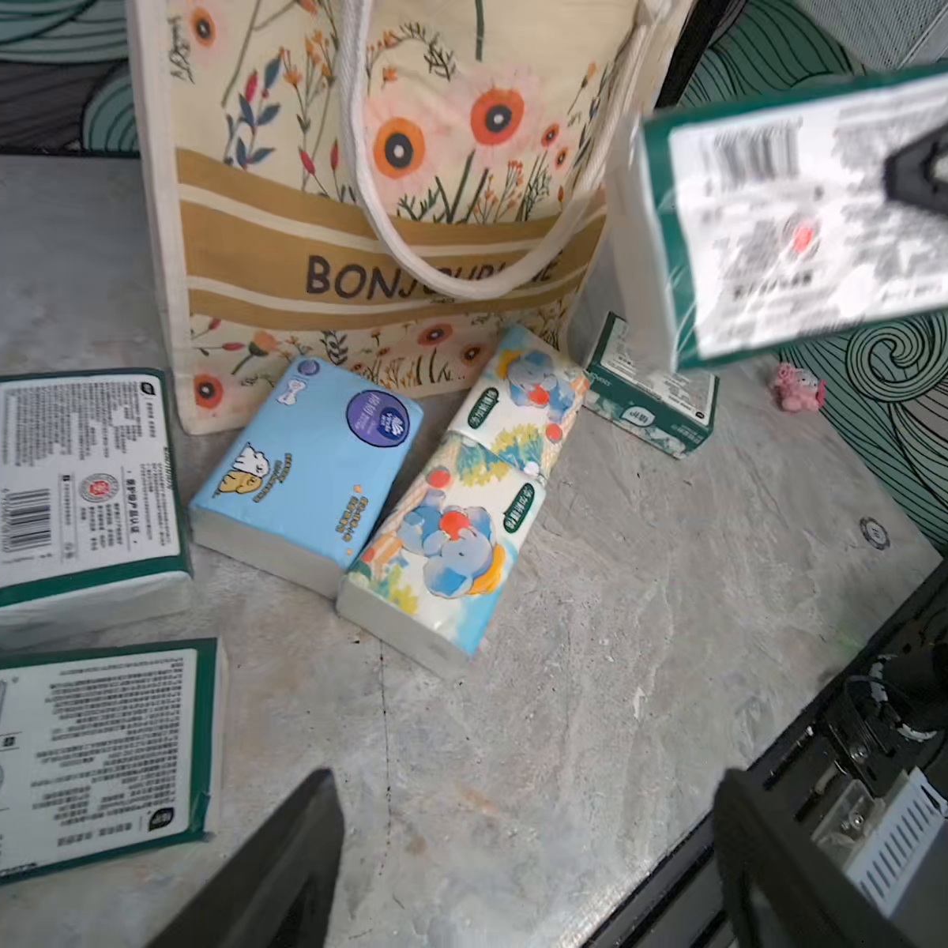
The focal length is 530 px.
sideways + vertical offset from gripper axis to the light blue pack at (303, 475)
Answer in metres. 0.142 metres left, 0.060 metres down.
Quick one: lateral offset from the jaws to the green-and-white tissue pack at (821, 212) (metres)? 0.122 metres right.
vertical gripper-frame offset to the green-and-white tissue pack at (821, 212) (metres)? 0.083 metres up.
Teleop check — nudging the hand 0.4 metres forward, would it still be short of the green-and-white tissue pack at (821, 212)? No.
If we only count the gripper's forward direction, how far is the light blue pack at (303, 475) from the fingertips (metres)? 0.242 metres.
